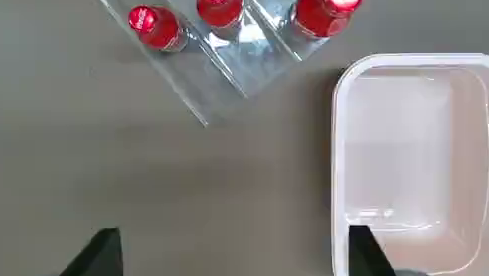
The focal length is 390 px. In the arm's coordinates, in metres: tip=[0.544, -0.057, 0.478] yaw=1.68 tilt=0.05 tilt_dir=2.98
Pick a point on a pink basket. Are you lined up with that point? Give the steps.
Pink basket: pixel (340, 172)
Where the gripper would land: (251, 109)
Error right in the picture ≈ 0.114 m
Error up in the picture ≈ -0.068 m
Picture right, in the arm's axes = (cos(yaw), sin(yaw)) = (cos(1.68), sin(1.68)) = (-0.109, 0.994)
Picture up, in the arm's axes = (-sin(yaw), cos(yaw)) = (-0.994, -0.109)
Move = error right * picture right + error up * picture up = 0.114 * (-0.109, 0.994) + (-0.068) * (-0.994, -0.109) = (0.055, 0.121) m
New position = tip + move = (0.544, -0.057) + (0.055, 0.121) = (0.599, 0.064) m
Distance to move = sqrt(0.055^2 + 0.121^2) = 0.133 m
Lined up (within 0.02 m)? 0.133 >= 0.02, so no
